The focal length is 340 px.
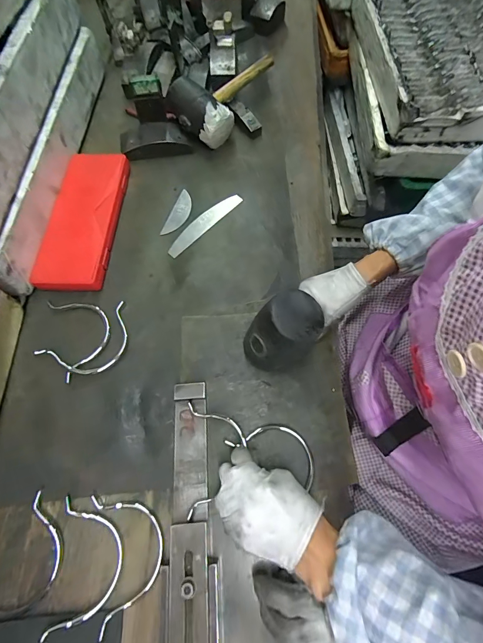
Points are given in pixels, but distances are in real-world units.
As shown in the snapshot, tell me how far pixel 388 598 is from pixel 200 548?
188 mm

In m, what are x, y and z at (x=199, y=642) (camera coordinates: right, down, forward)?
(-0.040, 0.313, 0.365)

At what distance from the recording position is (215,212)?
0.561 m

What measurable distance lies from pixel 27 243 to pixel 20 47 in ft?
0.898

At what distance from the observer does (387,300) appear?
0.519 metres

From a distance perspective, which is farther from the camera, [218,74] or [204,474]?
[218,74]

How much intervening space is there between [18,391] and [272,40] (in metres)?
0.878

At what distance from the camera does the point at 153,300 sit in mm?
507

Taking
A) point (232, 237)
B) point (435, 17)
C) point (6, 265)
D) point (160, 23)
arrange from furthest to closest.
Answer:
point (435, 17), point (160, 23), point (232, 237), point (6, 265)

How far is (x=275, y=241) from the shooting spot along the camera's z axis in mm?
537

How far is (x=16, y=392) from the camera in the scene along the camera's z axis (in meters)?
0.475

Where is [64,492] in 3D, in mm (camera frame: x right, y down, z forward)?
(-208, 199, 428)

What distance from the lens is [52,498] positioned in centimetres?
42.6

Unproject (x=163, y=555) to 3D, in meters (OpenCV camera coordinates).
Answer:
(-0.085, 0.253, 0.399)

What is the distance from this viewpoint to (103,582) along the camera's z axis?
398mm

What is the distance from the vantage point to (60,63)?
547 mm

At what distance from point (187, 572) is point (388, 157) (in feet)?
2.723

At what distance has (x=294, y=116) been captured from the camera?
65.2 cm

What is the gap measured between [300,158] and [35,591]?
715mm

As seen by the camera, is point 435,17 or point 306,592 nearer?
point 306,592

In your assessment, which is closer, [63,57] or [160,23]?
[63,57]

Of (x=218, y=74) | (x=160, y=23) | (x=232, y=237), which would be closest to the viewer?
(x=232, y=237)

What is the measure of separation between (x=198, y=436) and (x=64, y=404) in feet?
0.610
